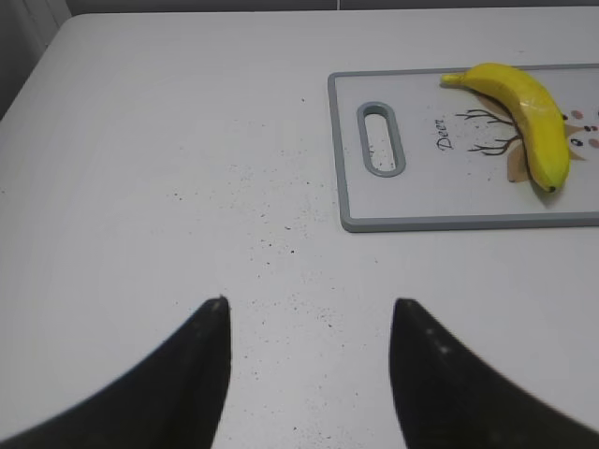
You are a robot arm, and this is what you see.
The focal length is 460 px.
Centering the claw on the banana near (535, 112) means moving it 22 cm right and 1 cm up.
The approach depth from the fingertips to the banana near (535, 112) is about 34 cm.
